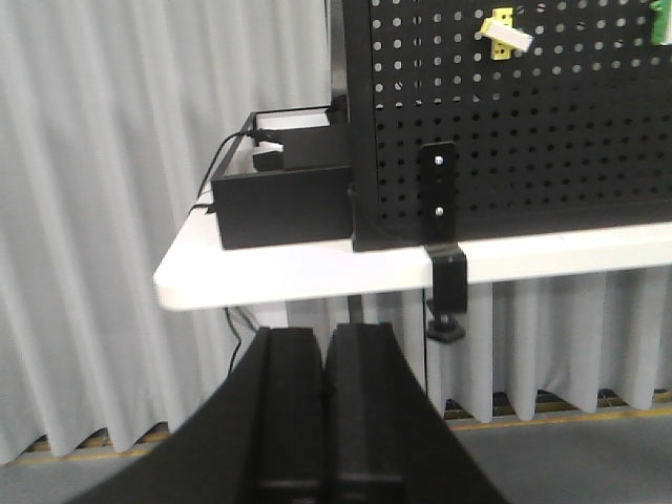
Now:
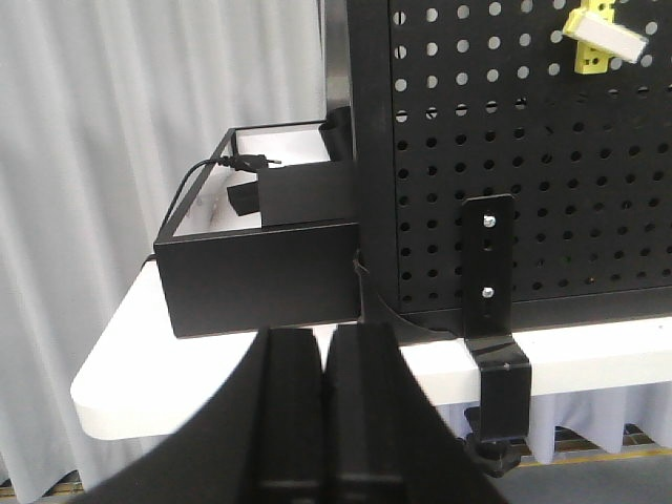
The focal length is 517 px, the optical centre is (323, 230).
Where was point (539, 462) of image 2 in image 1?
[522, 420]
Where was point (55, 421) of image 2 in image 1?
[88, 379]
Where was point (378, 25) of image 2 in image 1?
[363, 28]
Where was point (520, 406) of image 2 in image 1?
[460, 288]
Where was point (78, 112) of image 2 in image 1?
[116, 102]
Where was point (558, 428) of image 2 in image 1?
[541, 392]
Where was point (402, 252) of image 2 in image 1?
[380, 182]
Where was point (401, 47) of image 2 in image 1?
[378, 42]
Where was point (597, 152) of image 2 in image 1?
[510, 112]
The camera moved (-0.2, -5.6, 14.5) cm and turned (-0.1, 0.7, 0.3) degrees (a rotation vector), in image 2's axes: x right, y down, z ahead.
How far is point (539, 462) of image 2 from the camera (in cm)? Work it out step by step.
In image 1: (522, 420)
Lens distortion: small
Without the rotation = (522, 420) rotated by (0.1, -0.7, -0.3) degrees = (516, 417)
Shift in y = 417 − 462 = -45 px
Pixels from centre = 417 − 230 = 187 px
Depth = (focal length × move down − pixels from centre × move ahead) ÷ shift = (517 × (-5.6) − 187 × 14.5) ÷ (-45) = (-2895.2 − 2711.5) ÷ (-45) = -5606.7 ÷ (-45) = 124.6 cm
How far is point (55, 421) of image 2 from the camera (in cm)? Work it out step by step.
In image 1: (88, 379)
Lens distortion: small
Without the rotation = (88, 379) rotated by (0.1, -0.7, -0.3) degrees = (81, 380)
Shift in y = 380 − 421 = -41 px
Pixels from centre = 380 − 230 = 150 px
Depth = (focal length × move down − pixels from centre × move ahead) ÷ shift = (517 × (-5.6) − 150 × 14.5) ÷ (-41) = (-2895.2 − 2175) ÷ (-41) = -5070.2 ÷ (-41) = 123.7 cm
